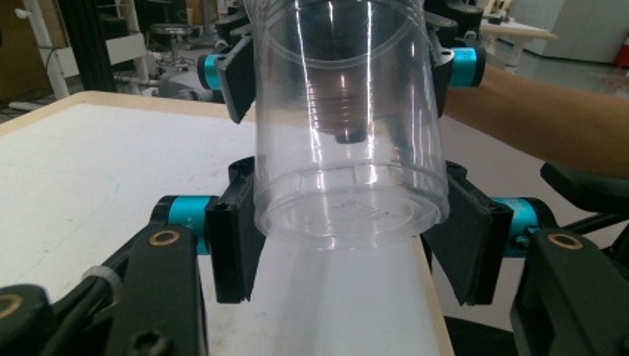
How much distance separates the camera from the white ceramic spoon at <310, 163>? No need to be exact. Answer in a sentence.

I can't spot any white ceramic spoon.

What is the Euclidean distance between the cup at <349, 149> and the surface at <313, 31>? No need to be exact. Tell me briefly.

Just about 32 mm.

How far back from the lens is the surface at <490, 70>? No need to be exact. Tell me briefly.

Roughly 268 mm.

